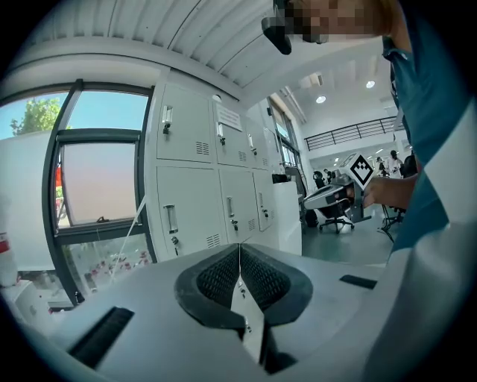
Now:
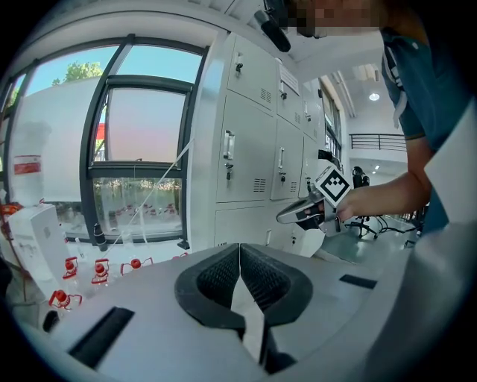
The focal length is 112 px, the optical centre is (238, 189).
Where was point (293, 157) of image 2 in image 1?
[244, 198]
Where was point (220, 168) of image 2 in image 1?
[168, 243]
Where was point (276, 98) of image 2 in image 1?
[215, 147]
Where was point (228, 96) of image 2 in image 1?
[159, 167]
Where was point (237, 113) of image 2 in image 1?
[172, 183]
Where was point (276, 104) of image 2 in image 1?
[215, 153]
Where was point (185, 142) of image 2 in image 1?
[140, 195]
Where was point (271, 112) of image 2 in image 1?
[211, 164]
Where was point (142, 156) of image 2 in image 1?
[103, 214]
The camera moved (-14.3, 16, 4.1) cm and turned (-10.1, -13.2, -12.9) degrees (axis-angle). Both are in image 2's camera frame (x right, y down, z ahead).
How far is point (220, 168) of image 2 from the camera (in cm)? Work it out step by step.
Same point in image 1: (168, 243)
Lens distortion: too large to triangulate
Estimated depth ≈ 41.4 cm
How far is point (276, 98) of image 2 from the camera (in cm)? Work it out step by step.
Same point in image 1: (215, 147)
Lens distortion: too large to triangulate
Estimated depth ≈ 50.8 cm
